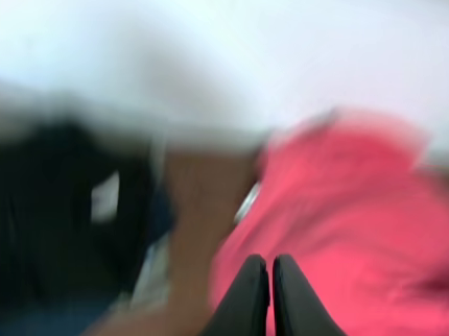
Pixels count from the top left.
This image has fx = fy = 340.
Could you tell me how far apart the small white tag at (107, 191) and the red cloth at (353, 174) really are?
0.370 metres
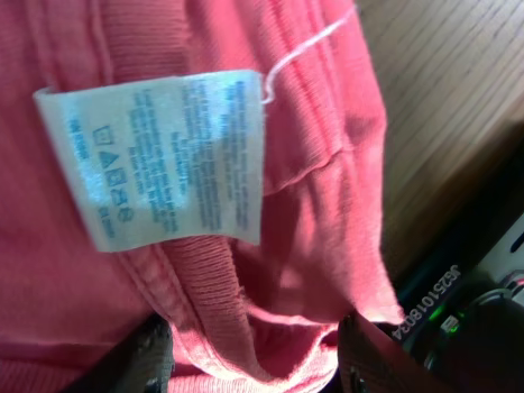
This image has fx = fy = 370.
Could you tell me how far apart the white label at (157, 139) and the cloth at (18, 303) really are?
0.043 metres
